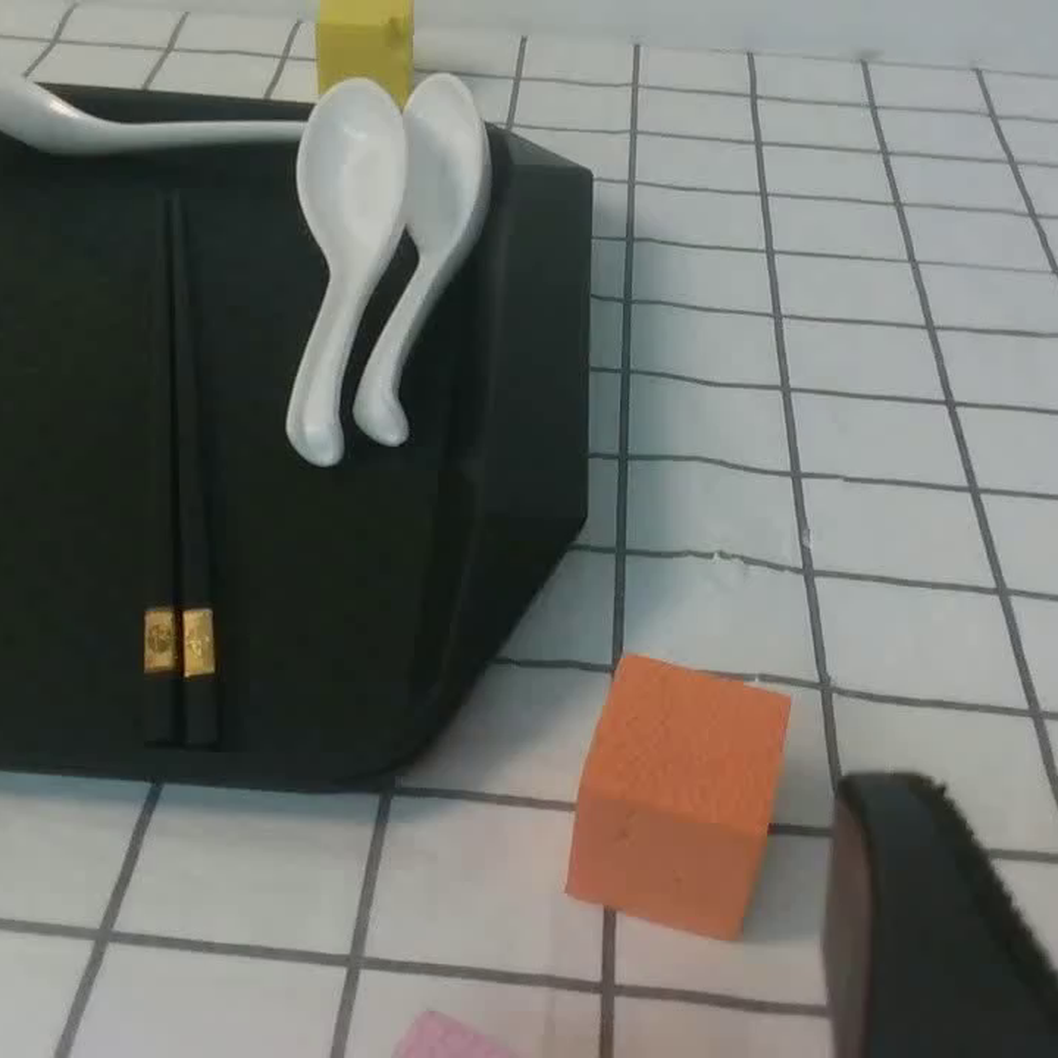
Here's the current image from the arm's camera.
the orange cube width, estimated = 33 mm.
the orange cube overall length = 46 mm.
